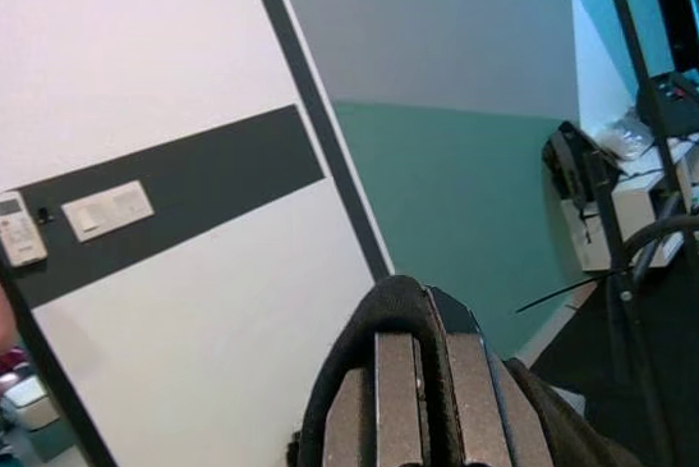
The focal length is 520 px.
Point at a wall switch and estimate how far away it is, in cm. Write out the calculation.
Pixel: (106, 210)
Endpoints: (101, 192), (115, 229)
Apparent size = √((115 − 101)² + (229 − 192)²) = 40 px
Real size ≈ 7.9 cm
Depth = focal length × real size / apparent size = 520 × 7.9 / 40 = 102.7 cm
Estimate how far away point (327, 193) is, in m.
1.42
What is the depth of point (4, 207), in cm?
94.4
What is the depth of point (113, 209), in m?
1.06
